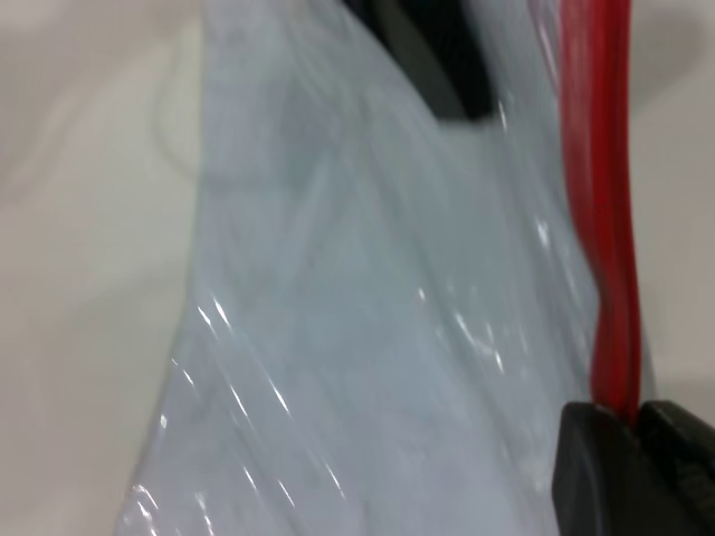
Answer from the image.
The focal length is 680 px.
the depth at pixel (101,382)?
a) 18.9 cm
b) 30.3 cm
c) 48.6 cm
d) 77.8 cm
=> b) 30.3 cm
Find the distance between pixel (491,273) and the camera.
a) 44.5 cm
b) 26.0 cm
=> b) 26.0 cm
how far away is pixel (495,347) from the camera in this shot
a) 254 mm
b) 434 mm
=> a) 254 mm
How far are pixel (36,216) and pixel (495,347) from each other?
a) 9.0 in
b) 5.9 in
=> a) 9.0 in
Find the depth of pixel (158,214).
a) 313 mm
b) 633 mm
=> a) 313 mm
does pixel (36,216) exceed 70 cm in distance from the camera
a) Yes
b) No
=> b) No
